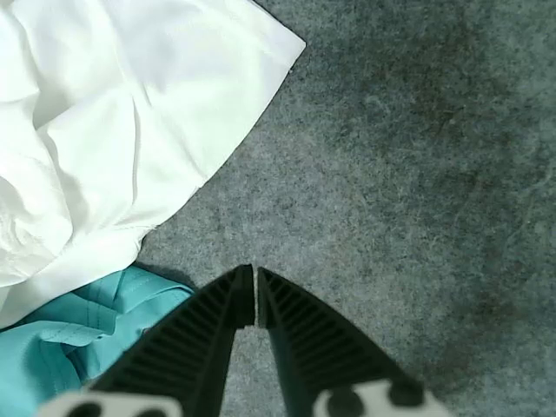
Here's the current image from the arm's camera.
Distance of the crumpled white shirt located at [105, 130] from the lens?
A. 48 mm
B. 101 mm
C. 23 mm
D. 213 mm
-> D.
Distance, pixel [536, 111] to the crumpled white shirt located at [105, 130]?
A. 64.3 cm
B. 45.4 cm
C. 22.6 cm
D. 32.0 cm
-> C.
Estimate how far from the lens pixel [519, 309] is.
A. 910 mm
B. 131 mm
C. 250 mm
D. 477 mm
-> C.
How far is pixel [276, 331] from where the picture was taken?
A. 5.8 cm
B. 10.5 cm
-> B.
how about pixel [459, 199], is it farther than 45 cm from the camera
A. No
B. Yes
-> A.
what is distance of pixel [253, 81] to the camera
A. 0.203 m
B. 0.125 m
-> A.
